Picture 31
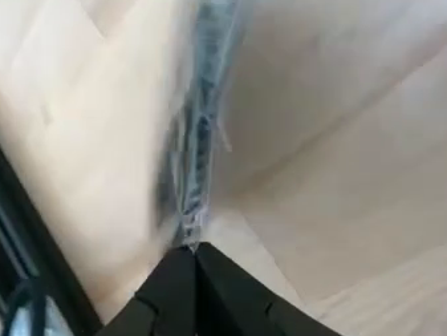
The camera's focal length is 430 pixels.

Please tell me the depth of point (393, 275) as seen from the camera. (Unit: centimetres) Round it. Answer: 15
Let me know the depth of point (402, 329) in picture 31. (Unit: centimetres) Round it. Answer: 15
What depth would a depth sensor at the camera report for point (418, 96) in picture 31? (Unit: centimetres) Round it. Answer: 14
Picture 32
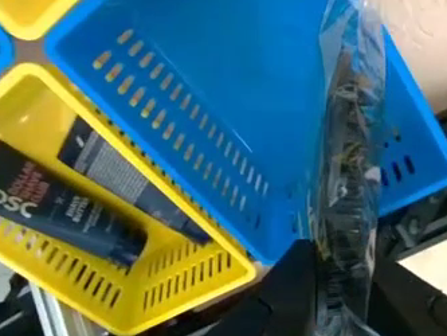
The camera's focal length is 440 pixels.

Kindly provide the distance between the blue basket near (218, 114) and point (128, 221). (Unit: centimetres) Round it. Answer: 10
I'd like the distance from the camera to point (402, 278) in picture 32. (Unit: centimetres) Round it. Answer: 8
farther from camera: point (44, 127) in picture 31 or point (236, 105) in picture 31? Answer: point (44, 127) in picture 31
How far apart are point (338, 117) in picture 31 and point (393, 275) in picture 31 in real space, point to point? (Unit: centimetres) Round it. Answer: 6
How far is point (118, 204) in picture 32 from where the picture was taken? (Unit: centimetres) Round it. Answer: 29
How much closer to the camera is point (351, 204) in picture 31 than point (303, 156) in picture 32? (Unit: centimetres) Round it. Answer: 10
